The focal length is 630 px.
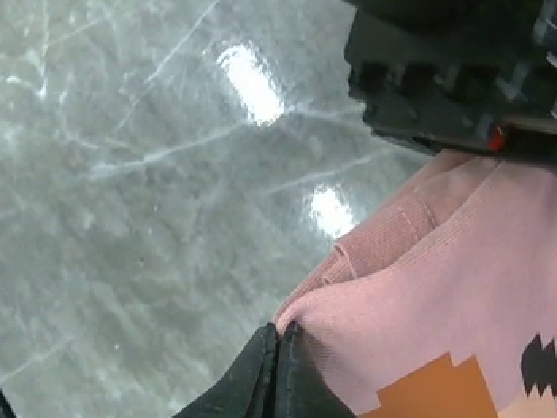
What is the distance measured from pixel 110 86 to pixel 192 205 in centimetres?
6.7

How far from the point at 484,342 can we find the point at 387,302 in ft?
0.132

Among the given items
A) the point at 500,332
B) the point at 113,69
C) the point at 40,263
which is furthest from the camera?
the point at 40,263

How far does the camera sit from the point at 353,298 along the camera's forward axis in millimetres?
140

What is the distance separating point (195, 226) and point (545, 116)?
18.5 cm

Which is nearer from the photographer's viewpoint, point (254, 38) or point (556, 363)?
point (556, 363)

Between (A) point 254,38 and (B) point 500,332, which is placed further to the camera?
(A) point 254,38

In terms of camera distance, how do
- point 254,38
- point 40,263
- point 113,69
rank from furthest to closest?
1. point 40,263
2. point 113,69
3. point 254,38

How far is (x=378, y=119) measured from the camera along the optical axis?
0.168 meters

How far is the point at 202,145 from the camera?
0.901 ft

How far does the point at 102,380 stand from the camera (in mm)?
304

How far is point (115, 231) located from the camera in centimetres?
29.5

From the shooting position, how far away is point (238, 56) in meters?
0.266

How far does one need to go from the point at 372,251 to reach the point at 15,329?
24.1 cm

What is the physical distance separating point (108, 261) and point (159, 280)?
0.094 feet

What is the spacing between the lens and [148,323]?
11.46 inches

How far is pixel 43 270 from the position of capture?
313mm

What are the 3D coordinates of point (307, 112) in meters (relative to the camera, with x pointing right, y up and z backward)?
(0.012, 0.039, -0.256)

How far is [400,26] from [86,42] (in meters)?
0.192

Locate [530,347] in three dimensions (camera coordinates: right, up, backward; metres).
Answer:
(0.075, -0.041, -0.179)

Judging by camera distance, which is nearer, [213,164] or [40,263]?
[213,164]

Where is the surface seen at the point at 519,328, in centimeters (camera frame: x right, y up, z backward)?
(7.0, -3.4, -17.6)

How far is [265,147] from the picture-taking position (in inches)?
10.37
